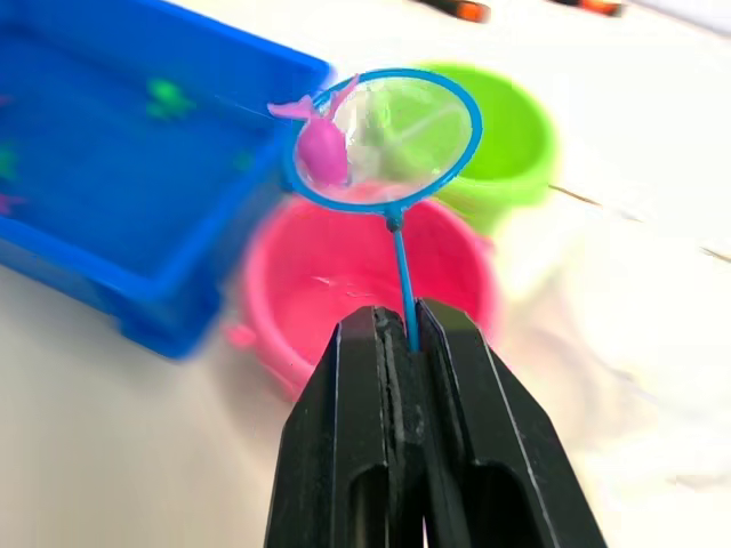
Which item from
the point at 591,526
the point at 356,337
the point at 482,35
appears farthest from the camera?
the point at 482,35

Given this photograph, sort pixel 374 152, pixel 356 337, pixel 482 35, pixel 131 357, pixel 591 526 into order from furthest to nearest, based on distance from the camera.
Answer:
pixel 482 35
pixel 131 357
pixel 374 152
pixel 356 337
pixel 591 526

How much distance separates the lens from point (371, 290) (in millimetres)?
272

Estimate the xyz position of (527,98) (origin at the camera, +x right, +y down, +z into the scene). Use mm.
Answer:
(104, -110, 285)

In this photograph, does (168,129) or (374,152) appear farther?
(168,129)

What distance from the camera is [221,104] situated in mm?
337

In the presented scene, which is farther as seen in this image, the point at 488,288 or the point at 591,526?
the point at 488,288

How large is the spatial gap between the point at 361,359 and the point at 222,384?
20.5 cm

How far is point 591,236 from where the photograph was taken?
0.346m

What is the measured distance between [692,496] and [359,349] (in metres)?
0.275

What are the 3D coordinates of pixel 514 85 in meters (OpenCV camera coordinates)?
(0.097, -0.120, 0.287)

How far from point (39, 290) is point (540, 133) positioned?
0.322 meters

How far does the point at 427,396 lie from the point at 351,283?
20.5 cm

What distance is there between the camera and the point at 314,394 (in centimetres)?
6.4

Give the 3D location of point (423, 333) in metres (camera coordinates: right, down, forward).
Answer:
(0.010, 0.011, 0.081)

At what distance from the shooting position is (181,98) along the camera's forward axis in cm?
34.3

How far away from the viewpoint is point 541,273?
0.316m

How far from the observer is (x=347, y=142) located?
180mm

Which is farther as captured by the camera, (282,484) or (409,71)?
(409,71)

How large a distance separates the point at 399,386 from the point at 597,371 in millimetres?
255

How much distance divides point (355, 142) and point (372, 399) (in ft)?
0.455

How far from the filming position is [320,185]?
16.5cm

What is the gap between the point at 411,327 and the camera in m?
0.087
